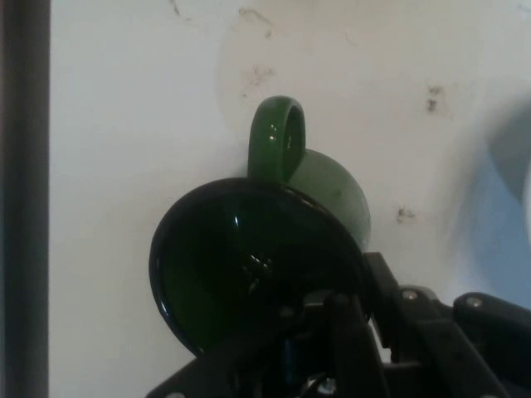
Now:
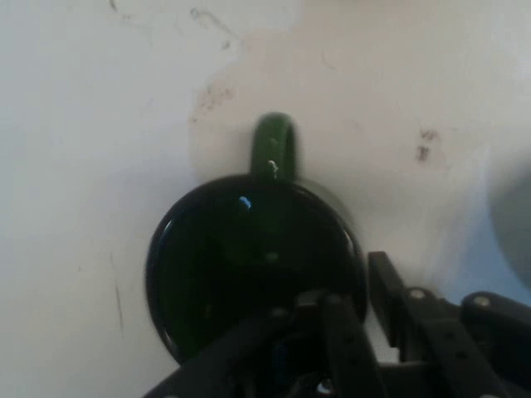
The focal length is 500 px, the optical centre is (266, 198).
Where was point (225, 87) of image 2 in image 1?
[268, 67]
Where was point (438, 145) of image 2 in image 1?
[443, 98]
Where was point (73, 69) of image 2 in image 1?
[146, 64]
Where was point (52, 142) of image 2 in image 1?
[131, 124]
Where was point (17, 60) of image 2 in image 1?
[100, 62]
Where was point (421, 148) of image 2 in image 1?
[430, 101]
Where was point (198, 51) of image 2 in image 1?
[246, 41]
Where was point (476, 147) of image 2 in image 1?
[474, 96]
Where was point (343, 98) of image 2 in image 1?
[363, 67]
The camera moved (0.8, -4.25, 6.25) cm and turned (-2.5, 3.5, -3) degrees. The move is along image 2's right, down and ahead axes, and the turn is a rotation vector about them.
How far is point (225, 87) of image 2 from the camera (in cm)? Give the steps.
In image 1: (268, 67)
Lens distortion: small
Corrected for the turn = (268, 67) rotated by (2.5, -3.5, 3) degrees = (245, 43)
Disparity in y = 43 - 87 = -44 px
Pixels from centre = 43 - 198 = -155 px
Depth = (focal length * move down - pixels from centre * move ahead) / disparity = (500 * (-4.25) - (-155) * 6.25) / (-44) = (-2125 - (-968.75)) / (-44) = -1156.25 / (-44) = 26.3 cm
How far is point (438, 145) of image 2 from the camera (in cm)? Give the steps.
In image 1: (443, 98)
Lens distortion: small
Corrected for the turn = (443, 98) rotated by (2.5, -3.5, 3) degrees = (416, 86)
Disparity in y = 86 - 145 = -59 px
Pixels from centre = 86 - 198 = -112 px
Depth = (focal length * move down - pixels from centre * move ahead) / disparity = (500 * (-4.25) - (-112) * 6.25) / (-59) = (-2125 - (-700)) / (-59) = -1425 / (-59) = 24.2 cm
